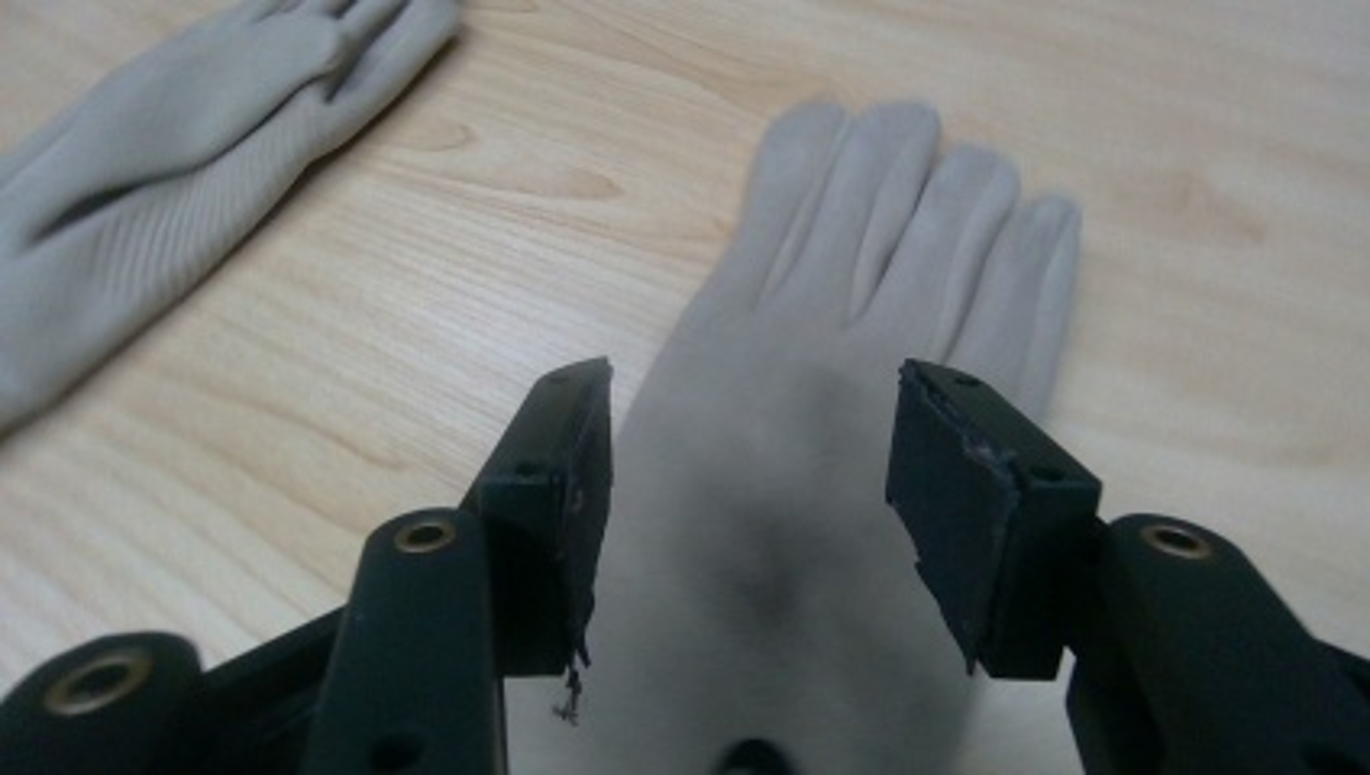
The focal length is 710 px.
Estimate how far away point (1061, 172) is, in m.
0.20
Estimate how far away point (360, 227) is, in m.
0.19
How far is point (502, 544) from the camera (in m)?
0.07
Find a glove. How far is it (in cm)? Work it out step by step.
Location: (140, 185)
Edge pixels: (112, 76), (244, 235)
Size in the image = √((244 - 112)² + (235 - 76)²) = 207 px
Real size ≈ 6.0 cm
Depth = focal length · real size / size in the image = 710 · 6.0 / 207 = 20.6 cm
